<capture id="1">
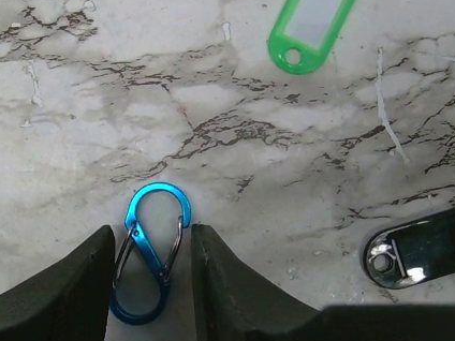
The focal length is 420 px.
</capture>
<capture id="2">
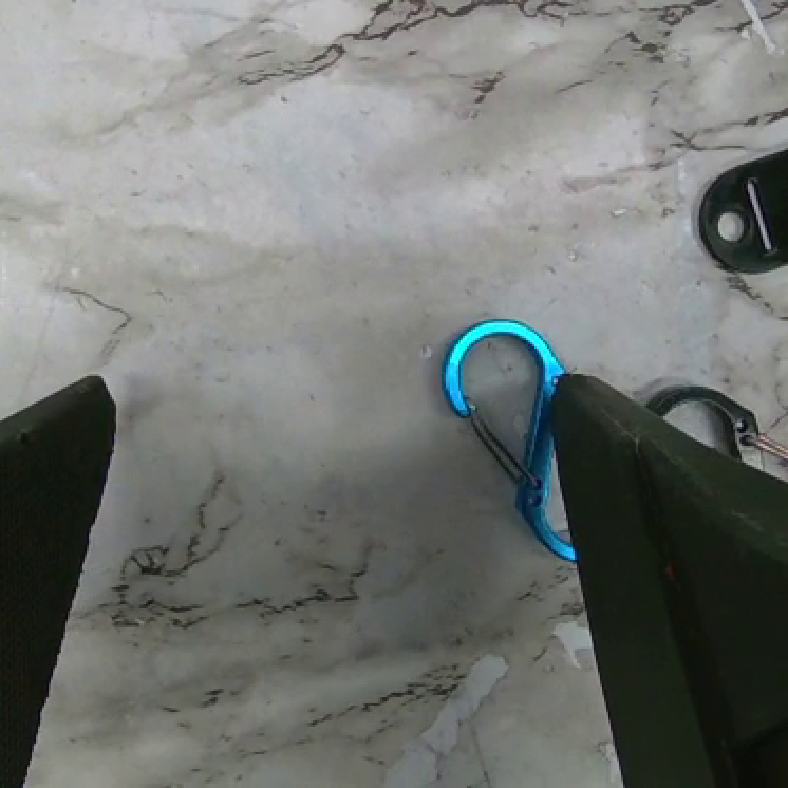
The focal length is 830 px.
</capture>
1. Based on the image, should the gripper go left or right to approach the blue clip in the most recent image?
right
